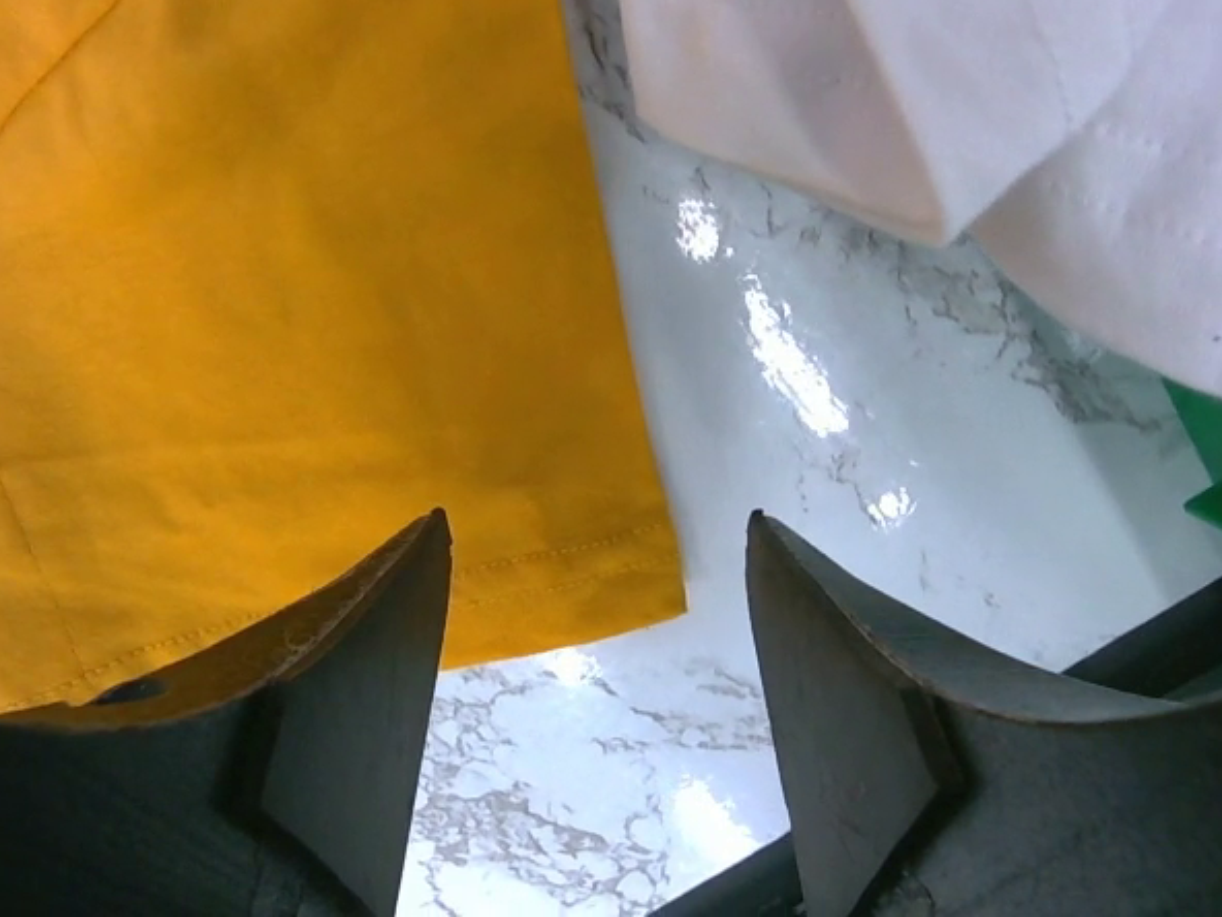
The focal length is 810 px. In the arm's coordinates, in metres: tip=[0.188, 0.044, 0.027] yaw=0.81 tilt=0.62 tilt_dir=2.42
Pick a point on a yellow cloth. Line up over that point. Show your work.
Yellow cloth: pixel (283, 281)
Spot straight below the gripper: (599, 503)
Gap right in the picture ≈ -0.060 m
Gap up in the picture ≈ 0.045 m
Picture right, in the arm's axes = (cos(yaw), sin(yaw)) = (cos(0.81), sin(0.81)) = (0.689, 0.724)
Picture up, in the arm's axes = (-sin(yaw), cos(yaw)) = (-0.724, 0.689)
Move = gap right × picture right + gap up × picture up = -0.060 × (0.689, 0.724) + 0.045 × (-0.724, 0.689) = (-0.074, -0.012) m
Target = tip + move = (0.188, 0.044) + (-0.074, -0.012) = (0.114, 0.032) m
Distance to move = √((-0.074)² + (-0.012)²) = 0.075 m
Lined up before moving (within 0.02 m)? 0.075 ≥ 0.02, so no
